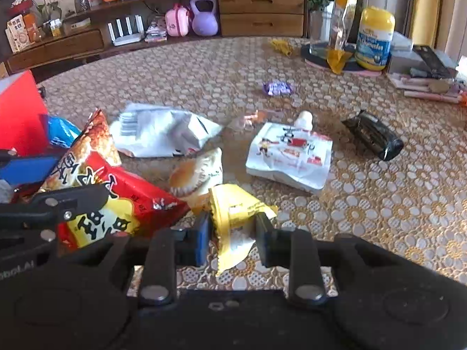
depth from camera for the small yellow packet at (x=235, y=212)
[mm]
around 133 millimetres

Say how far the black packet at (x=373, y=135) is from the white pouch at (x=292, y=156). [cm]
around 10.6 centimetres

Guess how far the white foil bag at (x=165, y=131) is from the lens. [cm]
around 26.8 centimetres

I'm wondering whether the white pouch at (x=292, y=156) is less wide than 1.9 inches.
no

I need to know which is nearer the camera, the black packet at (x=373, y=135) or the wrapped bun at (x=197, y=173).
the wrapped bun

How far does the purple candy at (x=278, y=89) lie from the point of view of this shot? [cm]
around 34.8 centimetres

